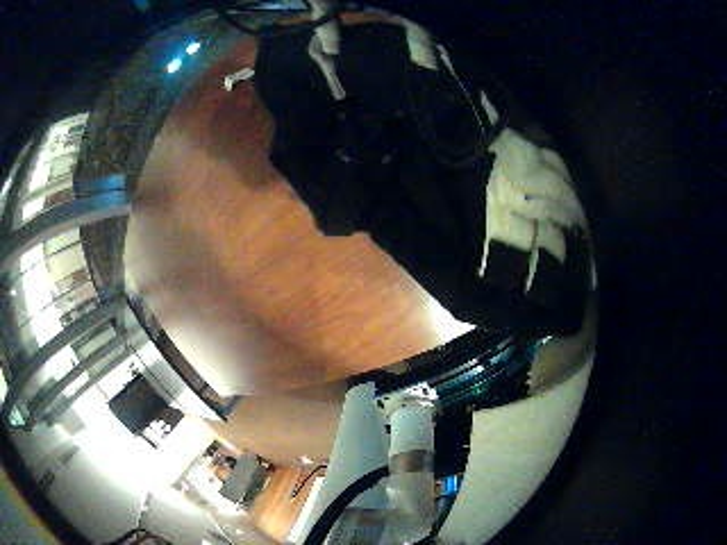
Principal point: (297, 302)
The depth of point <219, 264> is 26.4 cm.
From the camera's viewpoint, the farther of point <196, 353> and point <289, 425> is point <289, 425>.
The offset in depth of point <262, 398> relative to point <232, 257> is 171.9 cm.
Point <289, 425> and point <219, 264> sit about 258.7 cm from each other.
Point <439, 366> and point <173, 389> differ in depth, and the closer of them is point <439, 366>.
